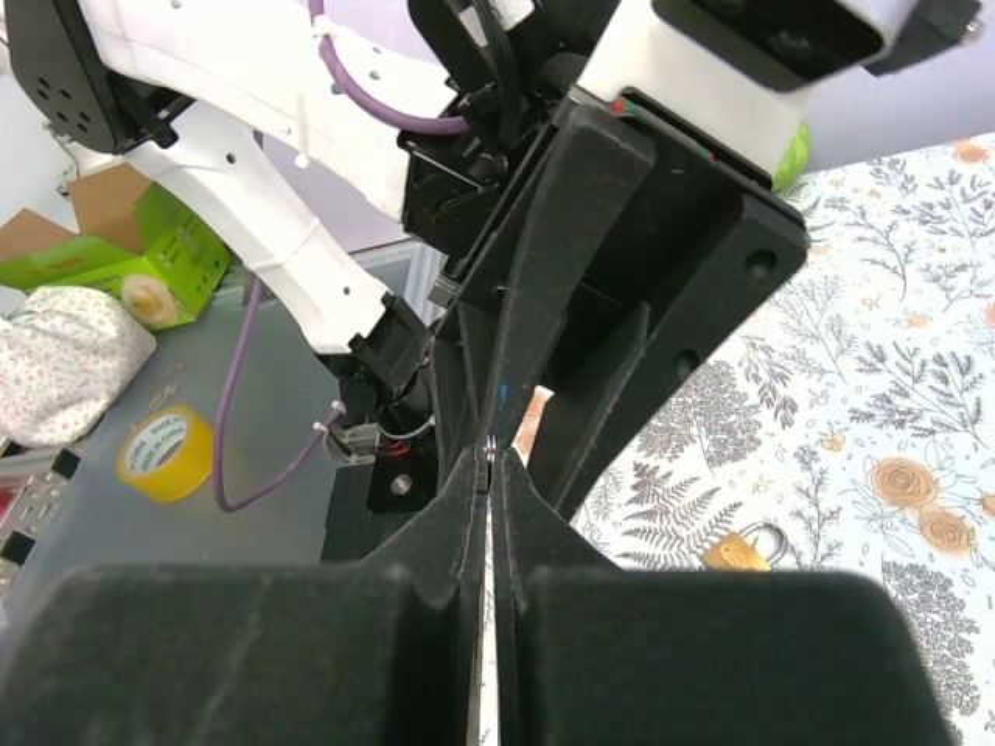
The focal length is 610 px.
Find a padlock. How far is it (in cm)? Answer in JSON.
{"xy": [734, 552], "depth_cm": 42.5}
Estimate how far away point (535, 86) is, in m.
0.22
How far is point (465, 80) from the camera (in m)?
0.24
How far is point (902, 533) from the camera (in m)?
0.41
